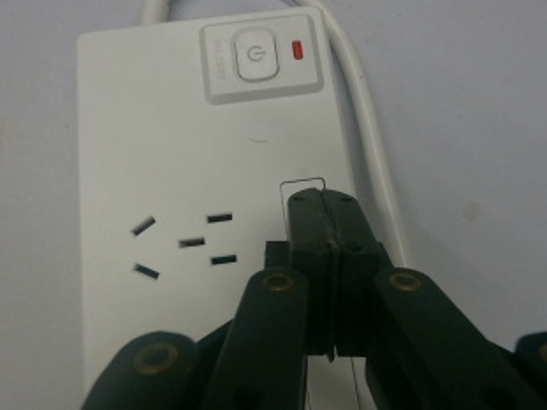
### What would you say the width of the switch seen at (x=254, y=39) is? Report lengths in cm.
1.3 centimetres

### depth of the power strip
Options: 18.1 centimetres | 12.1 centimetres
12.1 centimetres

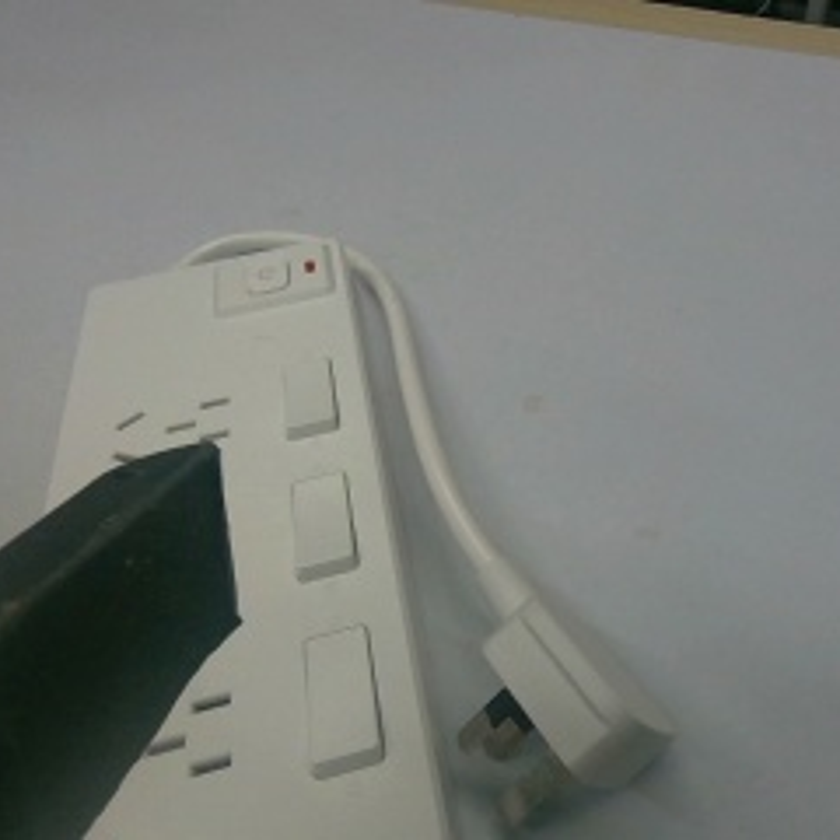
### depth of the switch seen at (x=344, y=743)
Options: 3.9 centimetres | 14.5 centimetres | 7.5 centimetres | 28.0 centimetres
14.5 centimetres

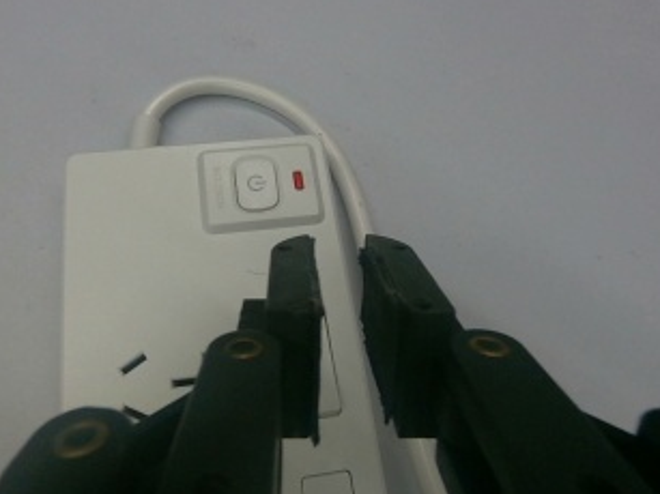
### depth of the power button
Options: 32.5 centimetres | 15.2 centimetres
15.2 centimetres

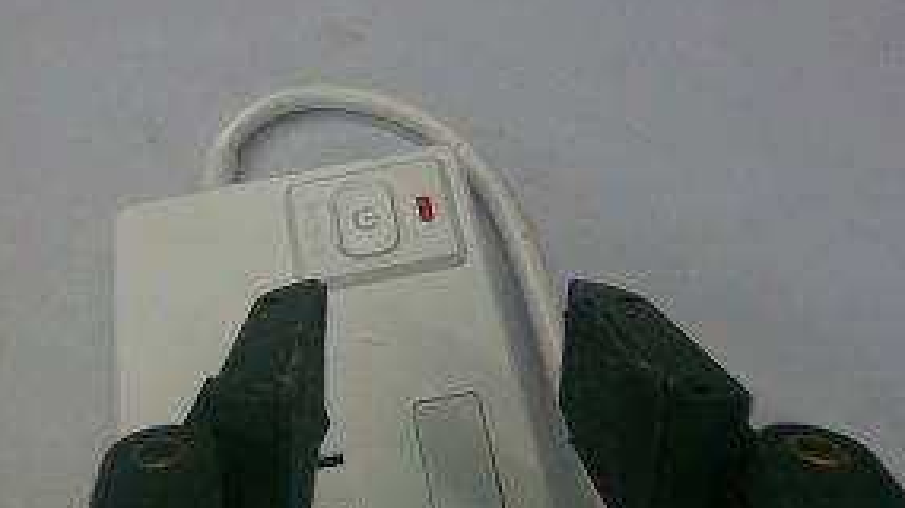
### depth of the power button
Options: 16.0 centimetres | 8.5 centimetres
16.0 centimetres

